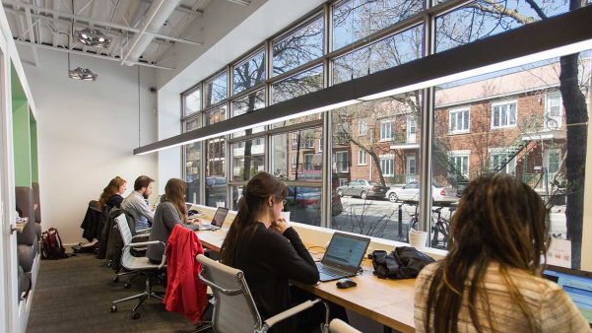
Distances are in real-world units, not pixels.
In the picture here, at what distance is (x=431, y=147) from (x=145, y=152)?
5279mm

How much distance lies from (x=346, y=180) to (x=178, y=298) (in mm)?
1806

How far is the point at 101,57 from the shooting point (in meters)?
6.56

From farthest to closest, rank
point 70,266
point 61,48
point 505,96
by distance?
point 61,48
point 70,266
point 505,96

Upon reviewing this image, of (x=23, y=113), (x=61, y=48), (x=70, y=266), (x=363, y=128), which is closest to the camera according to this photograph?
(x=363, y=128)

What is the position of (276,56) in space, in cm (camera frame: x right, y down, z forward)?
(-25, -144, 476)

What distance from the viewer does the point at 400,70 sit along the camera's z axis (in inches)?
68.9

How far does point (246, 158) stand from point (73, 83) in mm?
3884

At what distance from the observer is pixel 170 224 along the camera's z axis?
11.5ft

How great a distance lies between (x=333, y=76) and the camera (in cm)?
372

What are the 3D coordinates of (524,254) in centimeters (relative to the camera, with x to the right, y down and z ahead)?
(56, 22, 85)

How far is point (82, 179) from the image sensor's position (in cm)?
702

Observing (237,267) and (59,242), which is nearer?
(237,267)

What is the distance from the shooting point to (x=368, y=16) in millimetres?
3374

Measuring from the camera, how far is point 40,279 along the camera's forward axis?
186 inches

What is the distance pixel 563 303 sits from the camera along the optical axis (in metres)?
0.76

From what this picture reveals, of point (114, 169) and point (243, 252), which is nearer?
point (243, 252)

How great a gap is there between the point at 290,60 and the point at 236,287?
3305 millimetres

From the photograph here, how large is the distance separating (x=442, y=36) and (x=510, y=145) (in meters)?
1.01

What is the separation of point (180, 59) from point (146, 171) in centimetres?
252

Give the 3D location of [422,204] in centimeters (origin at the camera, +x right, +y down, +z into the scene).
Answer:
(98, 29, 273)

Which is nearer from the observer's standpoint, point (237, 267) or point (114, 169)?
point (237, 267)

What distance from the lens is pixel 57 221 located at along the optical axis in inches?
267
